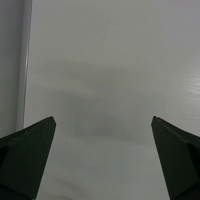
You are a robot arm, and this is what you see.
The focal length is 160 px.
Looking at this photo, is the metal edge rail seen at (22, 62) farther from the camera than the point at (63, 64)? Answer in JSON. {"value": true}
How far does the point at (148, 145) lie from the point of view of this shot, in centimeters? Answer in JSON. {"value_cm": 26.1}
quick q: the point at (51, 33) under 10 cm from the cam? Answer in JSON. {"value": false}
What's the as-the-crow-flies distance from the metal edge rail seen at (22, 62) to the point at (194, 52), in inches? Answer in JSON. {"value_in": 13.2}
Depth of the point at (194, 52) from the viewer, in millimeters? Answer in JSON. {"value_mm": 226}
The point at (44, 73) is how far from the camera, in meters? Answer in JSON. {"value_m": 0.327}
